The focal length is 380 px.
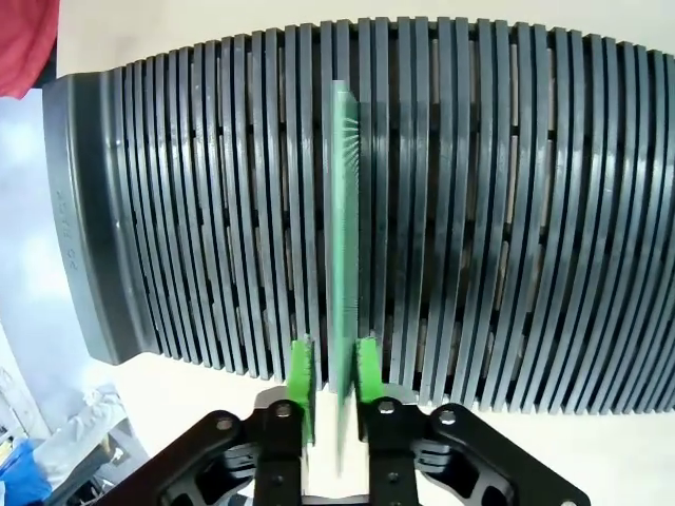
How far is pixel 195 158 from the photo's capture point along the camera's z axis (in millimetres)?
175

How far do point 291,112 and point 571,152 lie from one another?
117 mm

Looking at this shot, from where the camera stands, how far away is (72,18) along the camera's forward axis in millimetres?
186

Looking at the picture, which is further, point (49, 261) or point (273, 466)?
point (49, 261)

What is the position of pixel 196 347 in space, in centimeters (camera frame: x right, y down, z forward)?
(-8.5, 5.3, 21.6)

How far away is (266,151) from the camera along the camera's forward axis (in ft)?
0.54

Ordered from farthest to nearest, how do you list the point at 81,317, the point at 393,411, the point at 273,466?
the point at 81,317, the point at 393,411, the point at 273,466

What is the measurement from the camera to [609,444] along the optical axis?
0.572 feet

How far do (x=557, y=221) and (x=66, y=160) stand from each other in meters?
0.24

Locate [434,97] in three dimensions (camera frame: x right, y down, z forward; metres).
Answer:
(0.039, -0.065, 0.141)

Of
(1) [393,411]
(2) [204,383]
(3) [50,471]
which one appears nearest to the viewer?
(1) [393,411]

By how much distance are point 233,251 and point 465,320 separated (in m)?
0.12

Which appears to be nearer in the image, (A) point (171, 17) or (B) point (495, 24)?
(B) point (495, 24)

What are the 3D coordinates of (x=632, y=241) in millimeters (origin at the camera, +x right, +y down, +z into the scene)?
(126, -7, 129)

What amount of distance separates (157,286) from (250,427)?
13.5 centimetres

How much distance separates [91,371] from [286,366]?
230.0 centimetres

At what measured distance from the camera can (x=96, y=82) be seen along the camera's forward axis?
0.543 feet

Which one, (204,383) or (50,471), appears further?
(50,471)

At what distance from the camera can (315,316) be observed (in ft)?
0.60

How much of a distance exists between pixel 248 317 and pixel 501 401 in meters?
0.14

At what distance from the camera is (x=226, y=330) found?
203 mm

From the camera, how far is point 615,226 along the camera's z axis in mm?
131

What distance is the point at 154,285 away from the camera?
0.679 ft
